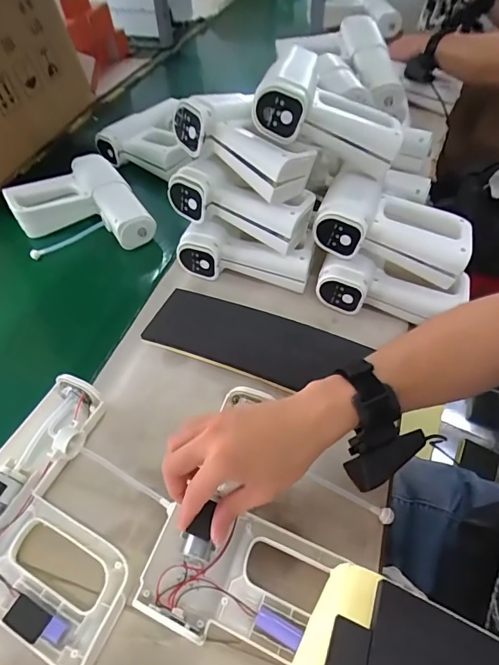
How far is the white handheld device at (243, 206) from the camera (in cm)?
55.5
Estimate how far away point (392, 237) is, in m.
0.500
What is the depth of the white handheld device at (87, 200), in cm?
68.1
